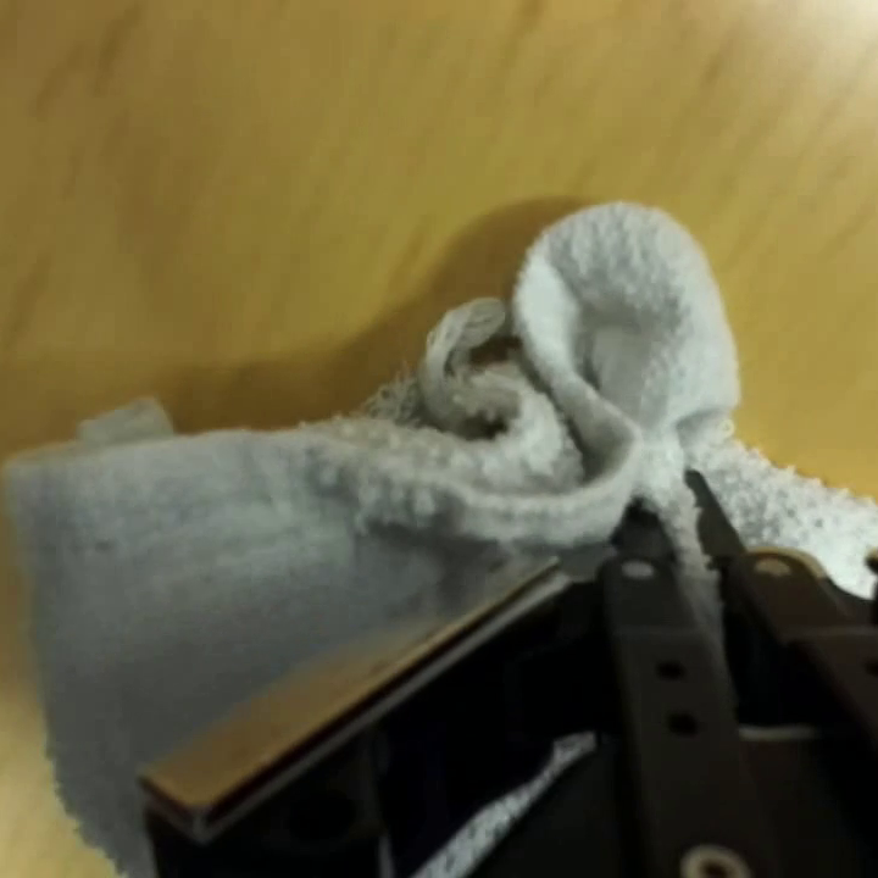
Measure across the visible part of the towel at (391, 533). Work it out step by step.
True size ≈ 12.9 cm
Edges: (39, 673), (739, 396)
Size in the image = √((739 − 39)² + (673 − 396)²) = 753 px
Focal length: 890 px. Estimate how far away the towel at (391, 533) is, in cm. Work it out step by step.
Distance = focal length × true size / size in the image = 890 × 12.9 / 753 = 15.2 cm
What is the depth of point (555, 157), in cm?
15.1
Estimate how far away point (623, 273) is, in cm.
14.7
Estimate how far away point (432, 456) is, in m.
0.15
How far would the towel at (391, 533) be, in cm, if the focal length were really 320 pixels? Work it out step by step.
Distance = focal length × true size / size in the image = 320 × 12.9 / 753 = 5.5 cm
